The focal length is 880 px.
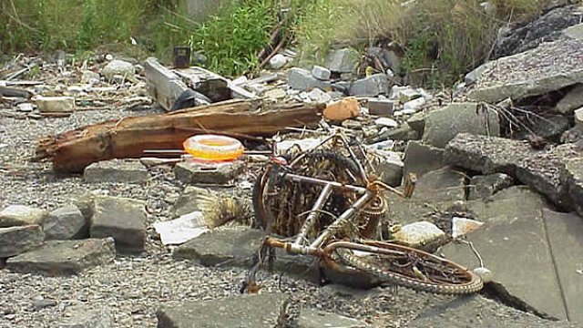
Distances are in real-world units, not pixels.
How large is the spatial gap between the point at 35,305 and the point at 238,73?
571 cm

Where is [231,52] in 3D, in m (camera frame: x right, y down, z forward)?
(-0.60, -1.12, 8.84)

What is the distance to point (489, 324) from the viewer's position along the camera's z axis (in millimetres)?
2816

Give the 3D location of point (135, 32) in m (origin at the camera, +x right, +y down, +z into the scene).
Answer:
(-1.82, -1.53, 10.23)

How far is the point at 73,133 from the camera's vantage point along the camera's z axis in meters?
5.18

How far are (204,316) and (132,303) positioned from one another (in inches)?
18.1

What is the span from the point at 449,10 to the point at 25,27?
4.94 meters

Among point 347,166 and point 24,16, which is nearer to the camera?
point 347,166

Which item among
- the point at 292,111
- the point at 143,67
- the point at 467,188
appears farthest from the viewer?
the point at 143,67

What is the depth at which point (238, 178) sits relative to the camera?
479 cm

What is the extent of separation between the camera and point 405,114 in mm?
6281

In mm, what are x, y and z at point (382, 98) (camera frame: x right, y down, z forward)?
(706, -508, 6855)

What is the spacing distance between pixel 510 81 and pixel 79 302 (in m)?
2.83

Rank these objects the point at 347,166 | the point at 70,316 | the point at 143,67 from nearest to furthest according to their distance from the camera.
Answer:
the point at 70,316, the point at 347,166, the point at 143,67

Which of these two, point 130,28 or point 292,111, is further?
point 130,28

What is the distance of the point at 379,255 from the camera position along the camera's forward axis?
309cm

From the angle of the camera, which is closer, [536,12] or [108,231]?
[108,231]

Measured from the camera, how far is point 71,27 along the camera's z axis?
9984 millimetres

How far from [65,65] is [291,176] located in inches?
251

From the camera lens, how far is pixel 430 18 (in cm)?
728

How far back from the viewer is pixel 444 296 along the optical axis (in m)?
3.07

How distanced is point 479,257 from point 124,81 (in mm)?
5835

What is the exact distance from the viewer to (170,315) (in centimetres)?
275
